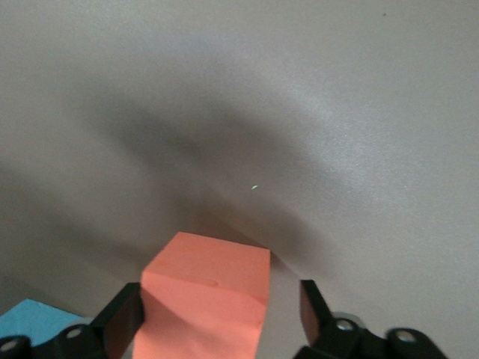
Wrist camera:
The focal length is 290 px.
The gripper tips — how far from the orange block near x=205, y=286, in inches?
1.3 inches
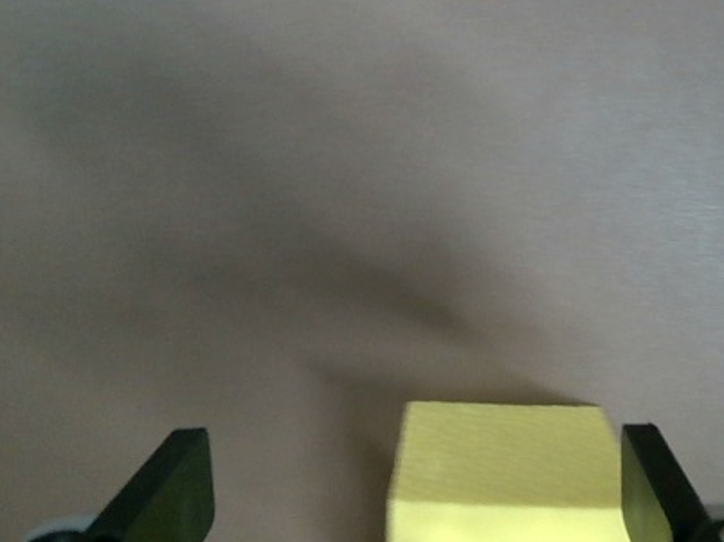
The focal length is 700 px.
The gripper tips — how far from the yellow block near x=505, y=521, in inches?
1.1 inches
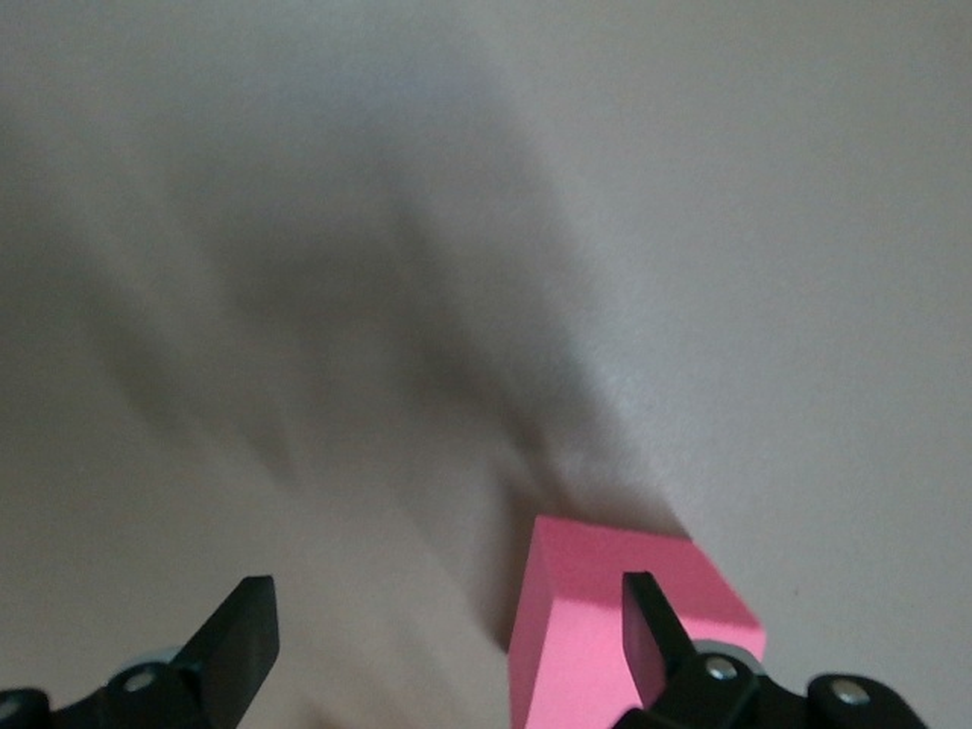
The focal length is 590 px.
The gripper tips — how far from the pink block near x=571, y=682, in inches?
1.7 inches
